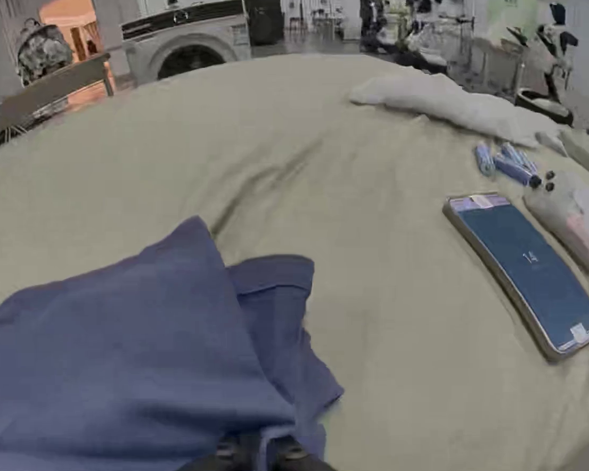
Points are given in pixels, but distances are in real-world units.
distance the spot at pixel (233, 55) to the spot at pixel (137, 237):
145.3 centimeters
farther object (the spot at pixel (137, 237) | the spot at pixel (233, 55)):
the spot at pixel (233, 55)
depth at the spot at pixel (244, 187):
27.3 centimeters
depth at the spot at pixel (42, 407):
9.6 centimeters
